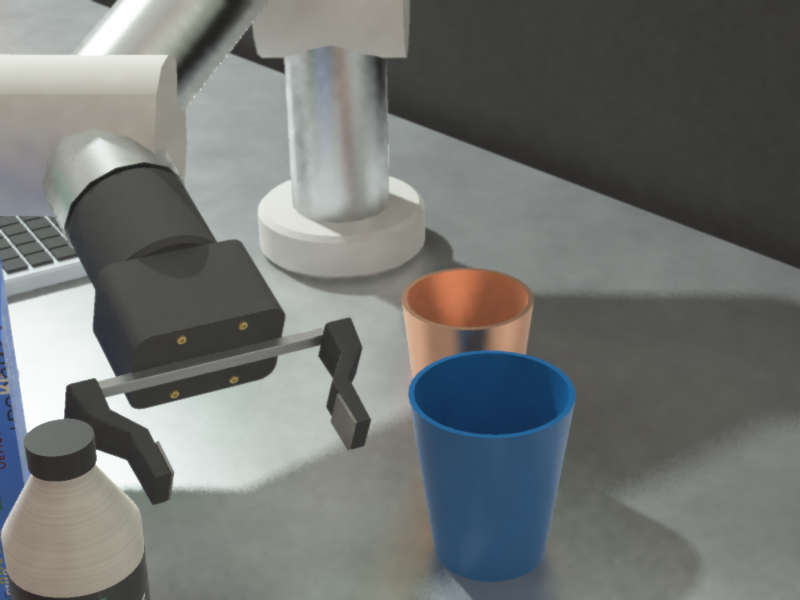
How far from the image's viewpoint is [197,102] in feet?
4.843

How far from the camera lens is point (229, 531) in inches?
34.92

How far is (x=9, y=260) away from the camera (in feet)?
3.785

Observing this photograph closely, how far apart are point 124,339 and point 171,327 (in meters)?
0.026

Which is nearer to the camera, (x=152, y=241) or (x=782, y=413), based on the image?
(x=152, y=241)

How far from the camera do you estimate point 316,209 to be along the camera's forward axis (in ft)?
3.798

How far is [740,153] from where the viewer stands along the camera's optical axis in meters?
1.191

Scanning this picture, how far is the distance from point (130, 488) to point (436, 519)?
0.197 metres

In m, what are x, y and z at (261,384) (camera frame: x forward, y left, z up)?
(1.027, 0.090, -0.055)

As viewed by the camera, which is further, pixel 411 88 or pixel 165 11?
pixel 411 88

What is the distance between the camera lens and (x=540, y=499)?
82.1 centimetres

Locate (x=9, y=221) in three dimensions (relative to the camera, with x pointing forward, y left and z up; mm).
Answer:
(1213, 299, 60)

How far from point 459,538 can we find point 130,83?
1.030 ft

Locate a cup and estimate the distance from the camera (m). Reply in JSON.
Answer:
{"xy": [491, 474], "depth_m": 0.799}

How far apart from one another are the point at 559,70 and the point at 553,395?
51.6cm

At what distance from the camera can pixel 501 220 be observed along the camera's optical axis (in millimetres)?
1239

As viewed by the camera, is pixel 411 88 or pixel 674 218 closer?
pixel 674 218

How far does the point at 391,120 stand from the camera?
142.8 centimetres
